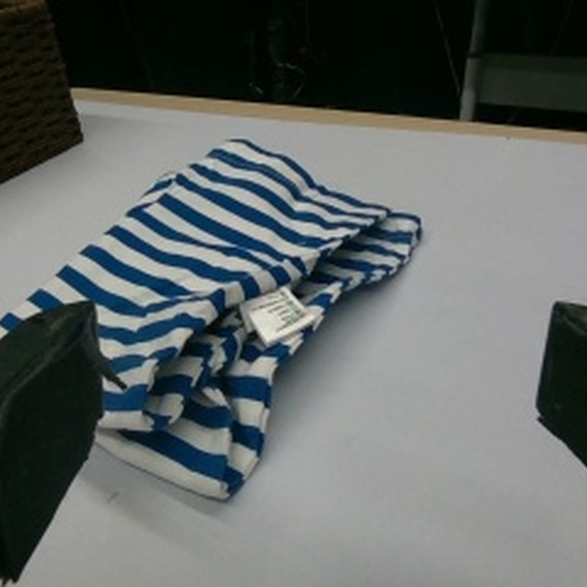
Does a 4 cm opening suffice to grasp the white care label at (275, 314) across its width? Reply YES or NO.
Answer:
YES
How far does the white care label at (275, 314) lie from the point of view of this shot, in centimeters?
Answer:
approx. 22.6 cm
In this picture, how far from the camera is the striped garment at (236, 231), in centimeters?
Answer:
approx. 29.3 cm
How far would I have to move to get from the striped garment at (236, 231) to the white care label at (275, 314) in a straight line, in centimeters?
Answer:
approx. 8.3 cm
